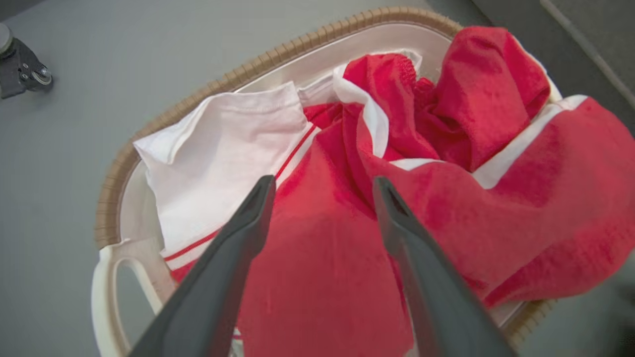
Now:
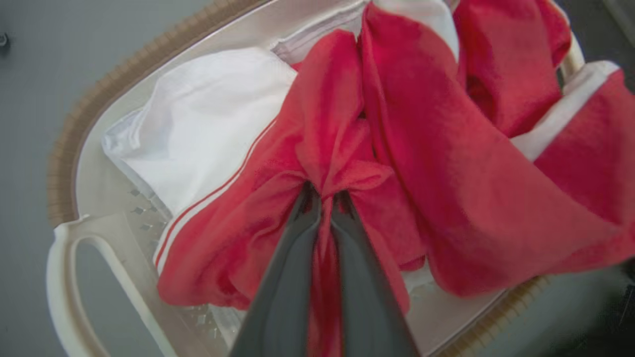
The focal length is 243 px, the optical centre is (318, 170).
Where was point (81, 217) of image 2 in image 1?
[123, 240]
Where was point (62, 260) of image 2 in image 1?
[106, 279]
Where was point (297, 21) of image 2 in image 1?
[316, 74]
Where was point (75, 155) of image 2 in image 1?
[122, 184]
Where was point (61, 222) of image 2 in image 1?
[106, 244]
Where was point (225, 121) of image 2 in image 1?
[250, 157]
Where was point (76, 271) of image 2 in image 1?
[117, 290]
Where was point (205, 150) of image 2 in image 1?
[231, 182]
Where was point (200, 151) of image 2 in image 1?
[226, 183]
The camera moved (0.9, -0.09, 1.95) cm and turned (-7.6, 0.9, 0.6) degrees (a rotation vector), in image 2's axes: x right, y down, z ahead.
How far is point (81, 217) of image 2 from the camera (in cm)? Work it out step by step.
In image 1: (123, 240)
Lens distortion: too large to triangulate
Depth: about 12.9 cm
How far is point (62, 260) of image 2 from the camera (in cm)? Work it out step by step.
In image 1: (106, 279)
Lens distortion: too large to triangulate
Depth: about 11.1 cm
